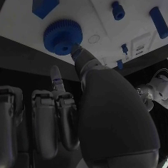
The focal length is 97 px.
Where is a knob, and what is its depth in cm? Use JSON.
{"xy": [62, 36], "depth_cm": 12.0}
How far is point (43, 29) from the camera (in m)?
0.117
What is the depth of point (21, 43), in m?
0.128
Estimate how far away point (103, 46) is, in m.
0.207
